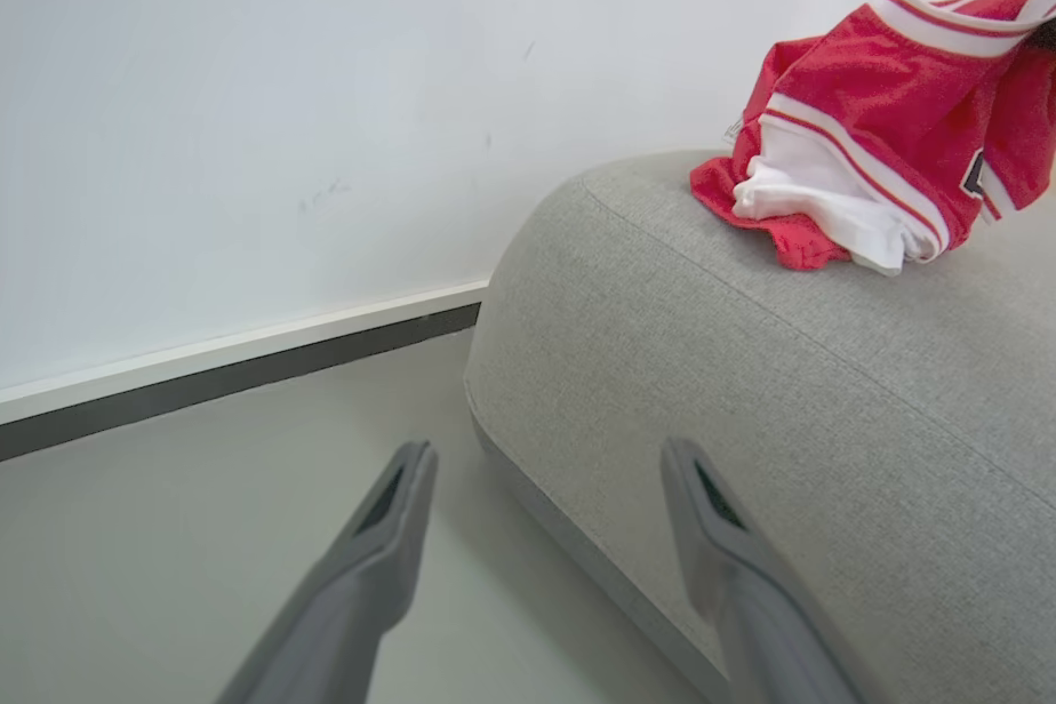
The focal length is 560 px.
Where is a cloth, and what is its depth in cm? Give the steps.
Location: (908, 114)
Endpoints: (849, 16), (965, 238)
Span in the image = √((965 − 849)² + (238 − 16)²) = 250 px
Physical span ≈ 14.5 cm
Distance from the camera = focal length × physical span / span in the image = 560 × 14.5 / 250 = 32.5 cm
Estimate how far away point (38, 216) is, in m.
0.374
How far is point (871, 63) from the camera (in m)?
0.294
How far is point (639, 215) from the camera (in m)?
0.369
